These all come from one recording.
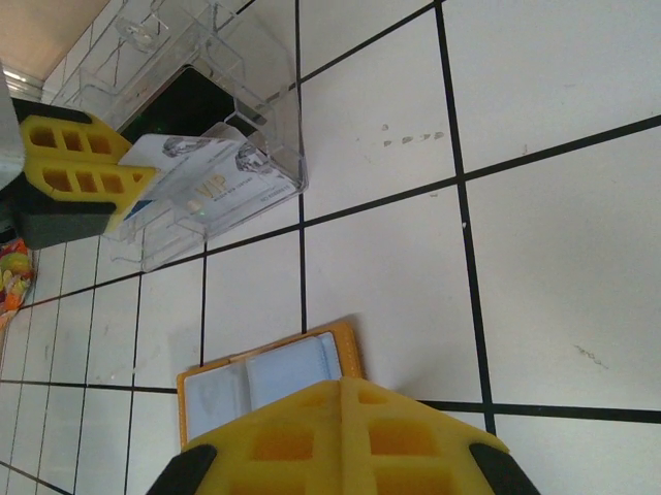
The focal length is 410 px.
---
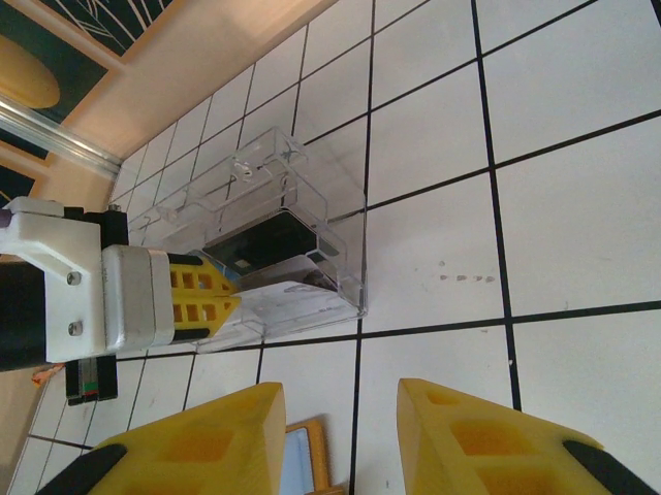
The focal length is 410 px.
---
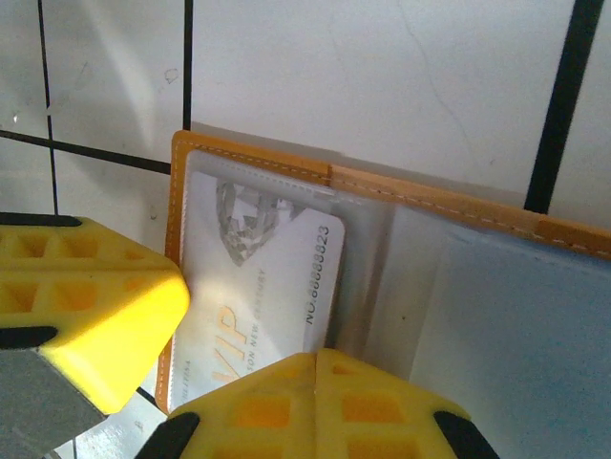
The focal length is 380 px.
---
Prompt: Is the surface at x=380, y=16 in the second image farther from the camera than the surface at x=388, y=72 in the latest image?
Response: yes

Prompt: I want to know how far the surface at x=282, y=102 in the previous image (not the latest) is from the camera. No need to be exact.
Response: ~47 cm

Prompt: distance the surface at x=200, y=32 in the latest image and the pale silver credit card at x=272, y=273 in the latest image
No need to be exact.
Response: ~7 cm

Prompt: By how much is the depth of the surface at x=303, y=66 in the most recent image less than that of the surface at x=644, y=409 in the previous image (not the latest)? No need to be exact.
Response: 8 cm

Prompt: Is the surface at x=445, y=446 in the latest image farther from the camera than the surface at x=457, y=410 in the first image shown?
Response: no

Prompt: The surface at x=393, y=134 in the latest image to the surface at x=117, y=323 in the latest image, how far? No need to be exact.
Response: ~8 cm

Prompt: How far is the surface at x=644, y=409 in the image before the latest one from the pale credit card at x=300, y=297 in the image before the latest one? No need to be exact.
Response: ~20 cm

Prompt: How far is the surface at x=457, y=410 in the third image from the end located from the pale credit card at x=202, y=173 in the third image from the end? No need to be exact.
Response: ~19 cm

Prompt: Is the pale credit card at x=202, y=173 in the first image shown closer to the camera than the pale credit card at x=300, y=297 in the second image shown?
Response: yes

